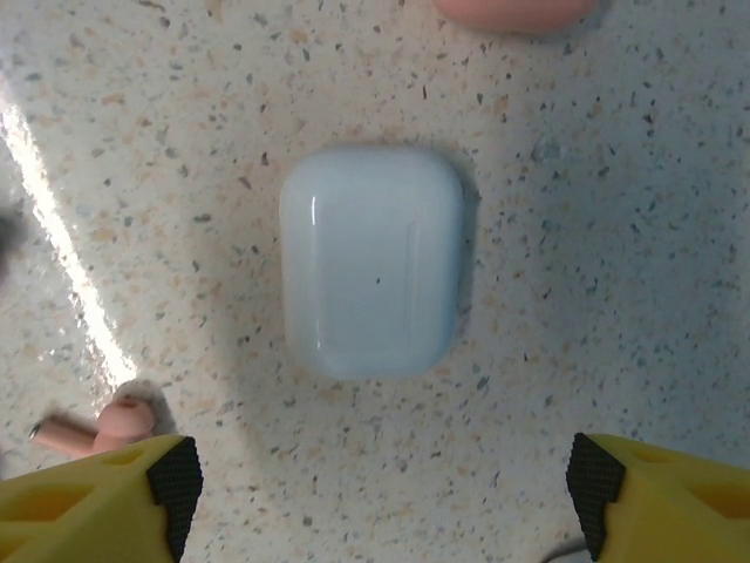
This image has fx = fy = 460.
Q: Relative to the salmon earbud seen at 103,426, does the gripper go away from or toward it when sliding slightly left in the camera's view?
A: toward
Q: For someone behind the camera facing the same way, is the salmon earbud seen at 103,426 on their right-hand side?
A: no
